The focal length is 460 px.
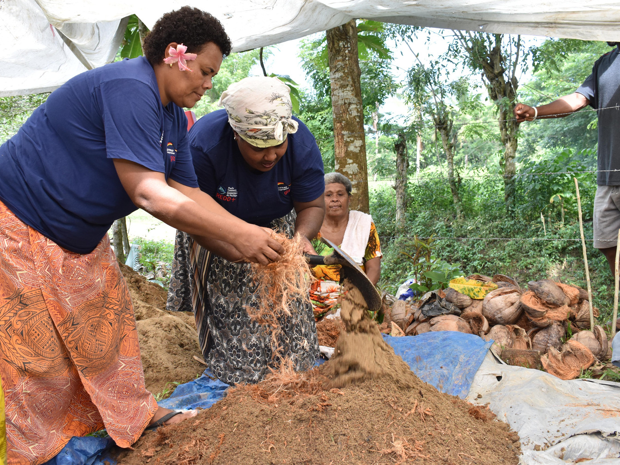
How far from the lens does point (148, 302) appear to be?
412 cm

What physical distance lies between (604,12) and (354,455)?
9.11ft

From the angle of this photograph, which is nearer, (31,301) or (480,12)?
(31,301)

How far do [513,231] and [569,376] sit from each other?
4817mm

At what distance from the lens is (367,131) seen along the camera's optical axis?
15.9m

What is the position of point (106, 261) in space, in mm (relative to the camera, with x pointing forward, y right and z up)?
(1852, -820, -118)

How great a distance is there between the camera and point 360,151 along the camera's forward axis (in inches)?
154

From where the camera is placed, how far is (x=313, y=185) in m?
2.44

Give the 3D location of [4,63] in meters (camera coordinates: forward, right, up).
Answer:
(3.96, -2.64, 1.46)

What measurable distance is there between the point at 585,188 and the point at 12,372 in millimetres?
6980

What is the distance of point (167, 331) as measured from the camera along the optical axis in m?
3.22

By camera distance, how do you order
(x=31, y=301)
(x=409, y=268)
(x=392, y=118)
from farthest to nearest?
(x=392, y=118) → (x=409, y=268) → (x=31, y=301)

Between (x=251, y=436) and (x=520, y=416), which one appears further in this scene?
(x=520, y=416)

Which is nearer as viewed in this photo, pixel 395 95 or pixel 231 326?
pixel 231 326

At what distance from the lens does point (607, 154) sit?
3.23 m

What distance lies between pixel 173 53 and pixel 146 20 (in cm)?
169

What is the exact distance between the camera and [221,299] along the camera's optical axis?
2.47m

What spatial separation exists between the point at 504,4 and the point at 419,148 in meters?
15.7

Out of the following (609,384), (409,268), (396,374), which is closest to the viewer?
(396,374)

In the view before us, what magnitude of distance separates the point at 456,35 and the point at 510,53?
36.1 inches

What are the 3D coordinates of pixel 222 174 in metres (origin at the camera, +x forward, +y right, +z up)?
(2.30, -0.43, 0.29)

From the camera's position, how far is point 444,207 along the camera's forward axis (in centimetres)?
877

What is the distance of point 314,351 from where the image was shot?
8.51 feet
